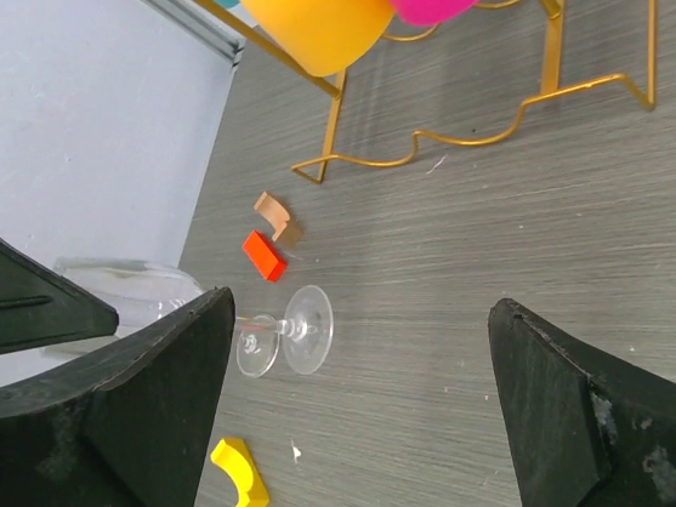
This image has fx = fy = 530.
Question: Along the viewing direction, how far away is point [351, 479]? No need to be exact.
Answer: Approximately 17 inches

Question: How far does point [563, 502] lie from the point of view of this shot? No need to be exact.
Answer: Approximately 4 inches

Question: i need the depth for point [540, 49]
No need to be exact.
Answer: Approximately 17 inches

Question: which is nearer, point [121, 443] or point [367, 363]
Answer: Point [121, 443]

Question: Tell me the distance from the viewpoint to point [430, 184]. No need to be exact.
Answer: Approximately 19 inches

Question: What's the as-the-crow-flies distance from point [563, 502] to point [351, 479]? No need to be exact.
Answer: Approximately 14 inches

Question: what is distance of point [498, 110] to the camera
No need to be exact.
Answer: Approximately 18 inches

